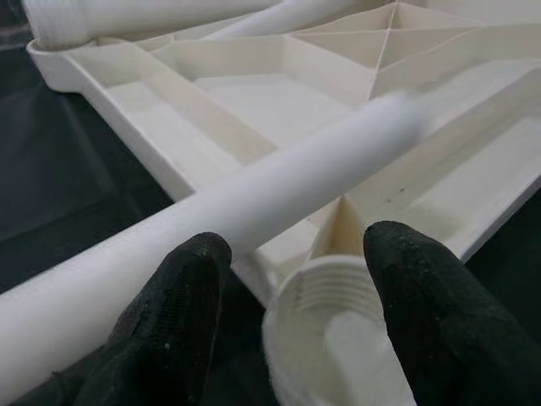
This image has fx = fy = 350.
depth from camera for point (266, 192)
Report lengths in inches.
Answer: 5.3
depth from camera for point (257, 132)
Report lengths in inches.
Answer: 7.5
depth from camera for the threaded leg socket @ (333, 339)
Report lengths in inches.
Answer: 5.7
depth from camera for point (246, 196)
Report lengths in inches.
Answer: 5.2
depth from camera for point (392, 336)
Report lengths in inches.
Answer: 3.0
depth from camera for point (99, 180)
Report lengths in inches.
Answer: 8.8
camera to point (369, 77) distance pls
Report lengths in inches.
Answer: 10.1
Tell me the distance from the viewpoint to point (508, 109). Report lengths in inches.
Answer: 10.1
